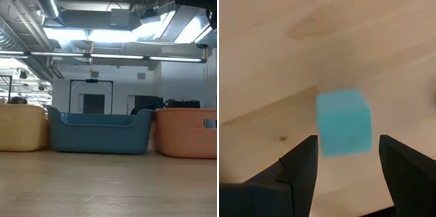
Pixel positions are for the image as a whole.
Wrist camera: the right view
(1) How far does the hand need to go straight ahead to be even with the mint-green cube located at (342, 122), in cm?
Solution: 1.3
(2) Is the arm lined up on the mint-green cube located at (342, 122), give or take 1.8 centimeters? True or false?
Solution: true
